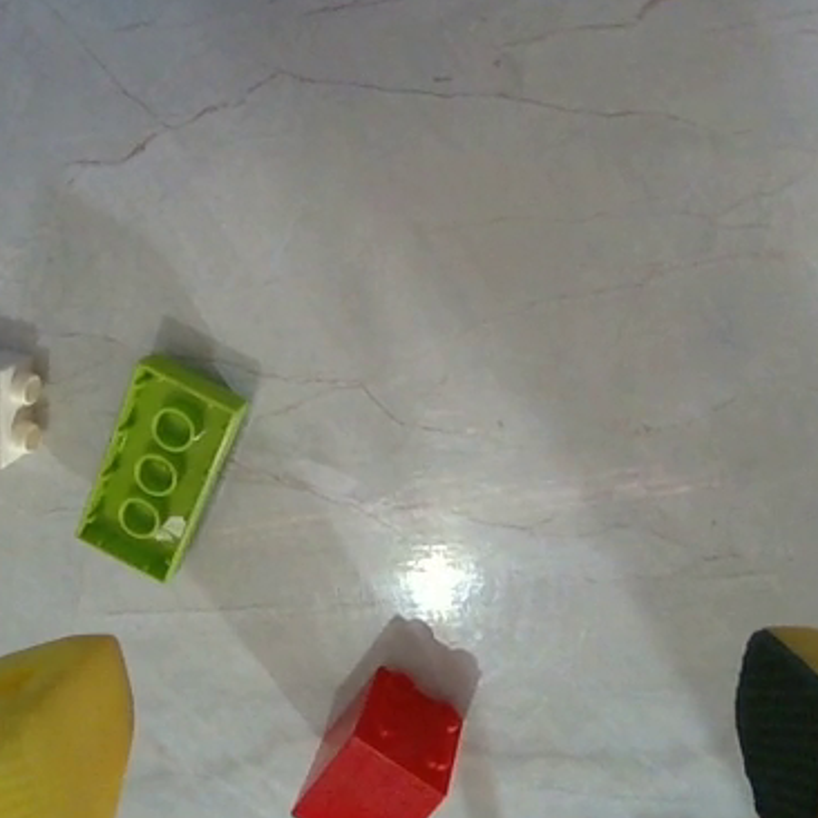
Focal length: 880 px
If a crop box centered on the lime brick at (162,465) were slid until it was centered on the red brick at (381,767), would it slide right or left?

right

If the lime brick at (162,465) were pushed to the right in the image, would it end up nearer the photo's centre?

yes

